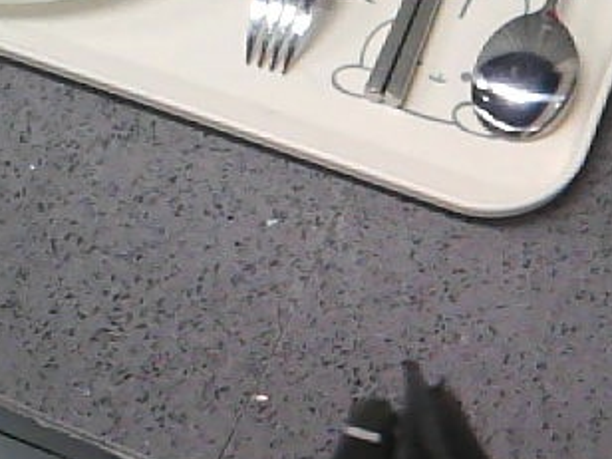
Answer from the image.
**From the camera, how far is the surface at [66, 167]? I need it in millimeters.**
Roughly 352 millimeters.

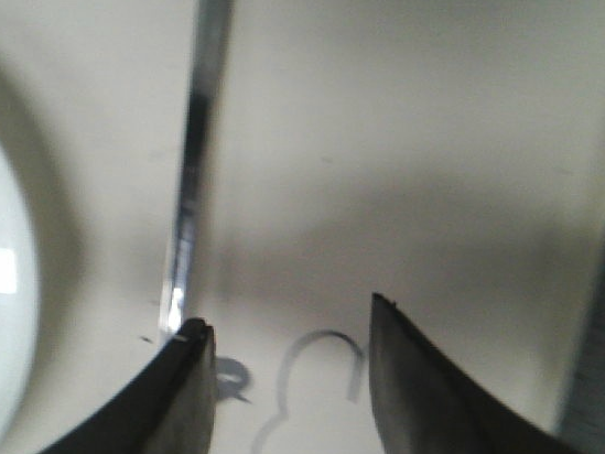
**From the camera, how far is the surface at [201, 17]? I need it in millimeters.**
Roughly 162 millimeters.

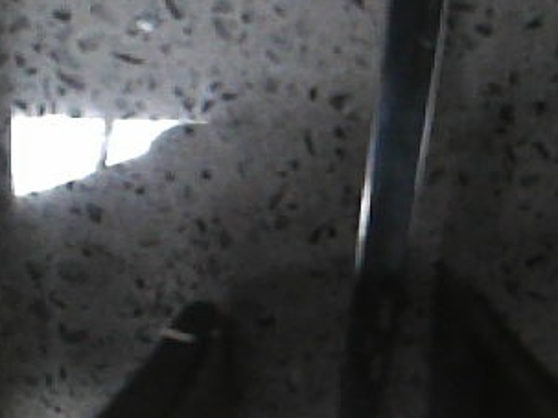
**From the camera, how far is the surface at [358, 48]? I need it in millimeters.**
Roughly 115 millimeters.

